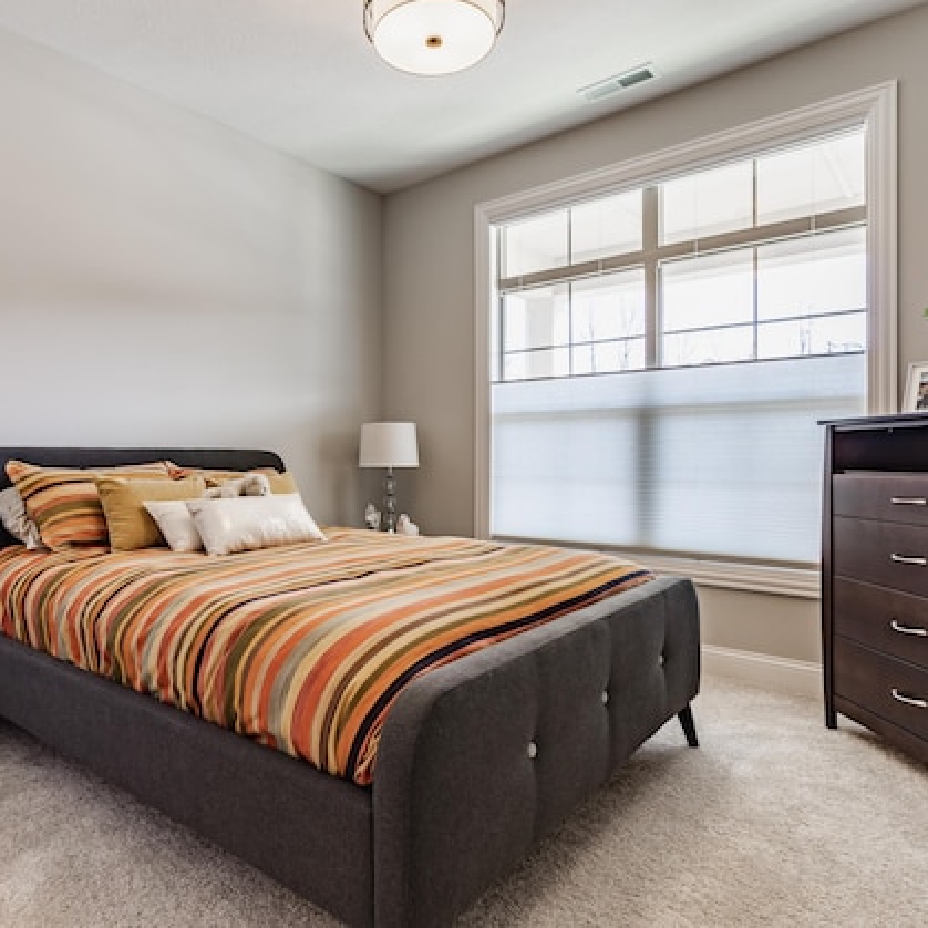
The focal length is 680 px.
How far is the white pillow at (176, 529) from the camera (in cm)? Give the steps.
Edges: (145, 501), (202, 549)
Physical span ~ 27.7 cm
Span in pixels = sqrt((202 - 145)**2 + (549 - 501)**2) = 75 px
Distance = focal length * physical span / span in pixels = 680 * 27.7 / 75 = 251.1 cm
